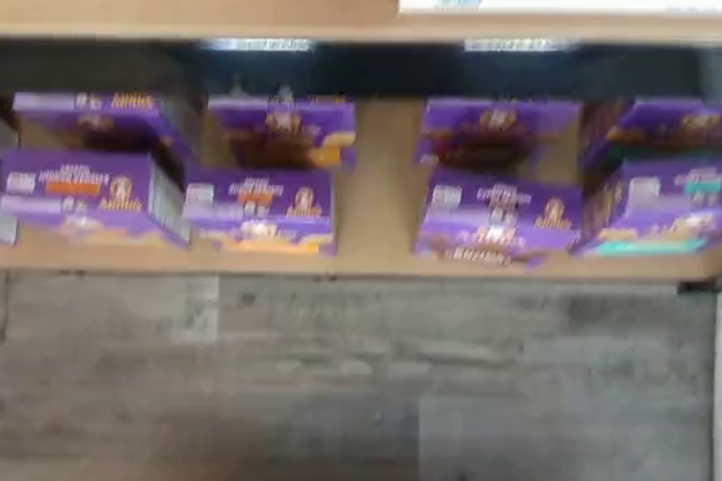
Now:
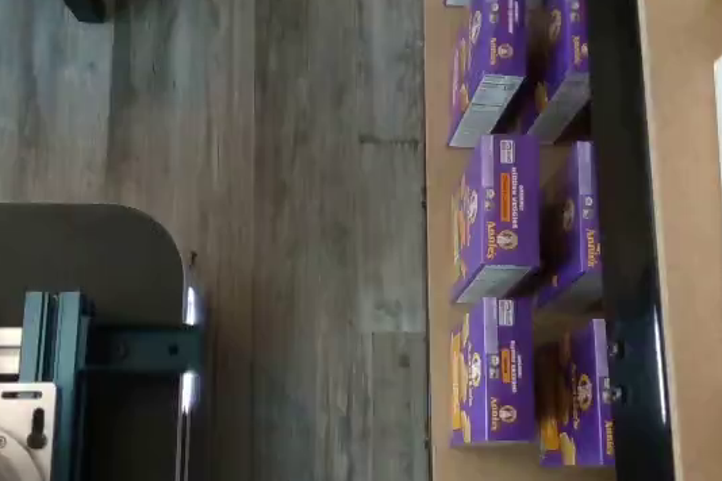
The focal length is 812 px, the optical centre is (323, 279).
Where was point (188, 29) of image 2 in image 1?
out of view
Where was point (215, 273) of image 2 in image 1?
hidden
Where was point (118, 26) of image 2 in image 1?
out of view
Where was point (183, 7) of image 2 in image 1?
out of view
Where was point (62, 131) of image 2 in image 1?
out of view
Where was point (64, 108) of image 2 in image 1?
out of view
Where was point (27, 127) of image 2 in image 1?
out of view
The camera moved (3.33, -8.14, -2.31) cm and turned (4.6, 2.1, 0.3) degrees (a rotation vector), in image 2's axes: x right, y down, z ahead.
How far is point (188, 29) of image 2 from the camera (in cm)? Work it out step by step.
In image 1: out of view, so can't triangulate
Estimated depth ≈ 114.7 cm
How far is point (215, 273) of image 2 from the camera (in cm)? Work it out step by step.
In image 1: hidden, so can't triangulate
Estimated depth ≈ 106.2 cm
